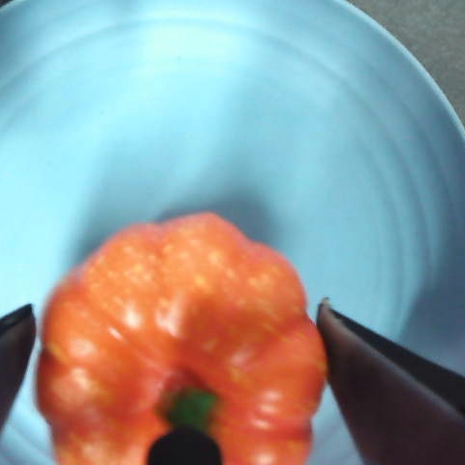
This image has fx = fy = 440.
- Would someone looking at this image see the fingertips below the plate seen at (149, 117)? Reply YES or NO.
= YES
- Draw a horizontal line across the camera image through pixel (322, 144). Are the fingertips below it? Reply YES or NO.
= YES
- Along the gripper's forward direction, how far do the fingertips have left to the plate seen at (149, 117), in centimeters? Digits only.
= 5.3
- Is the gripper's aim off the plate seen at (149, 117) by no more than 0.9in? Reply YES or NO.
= NO
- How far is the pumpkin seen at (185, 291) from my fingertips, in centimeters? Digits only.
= 2.9
